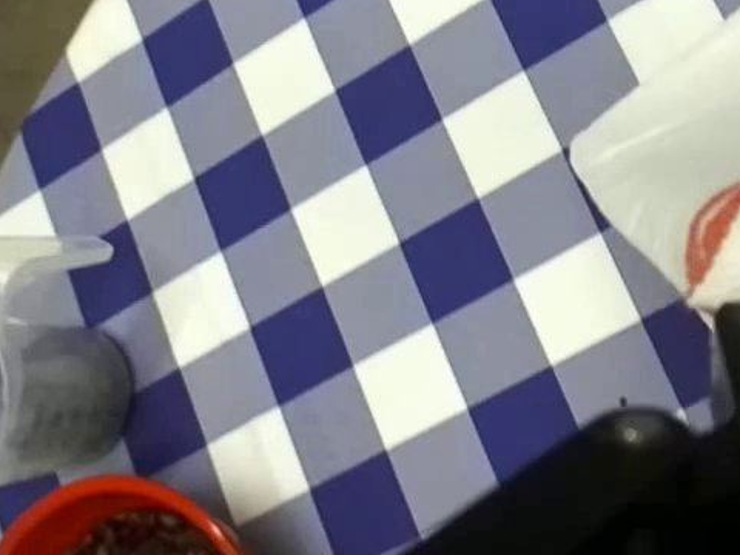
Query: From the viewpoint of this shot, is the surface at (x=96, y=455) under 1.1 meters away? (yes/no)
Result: yes
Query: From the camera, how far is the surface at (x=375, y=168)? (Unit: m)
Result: 0.54 meters
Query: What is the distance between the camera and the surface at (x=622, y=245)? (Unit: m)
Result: 0.47 meters
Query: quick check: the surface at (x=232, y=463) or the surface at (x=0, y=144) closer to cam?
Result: the surface at (x=232, y=463)
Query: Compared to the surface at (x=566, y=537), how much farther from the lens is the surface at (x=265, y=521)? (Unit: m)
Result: 0.46 meters
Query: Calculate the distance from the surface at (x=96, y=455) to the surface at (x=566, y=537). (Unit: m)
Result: 0.53 meters
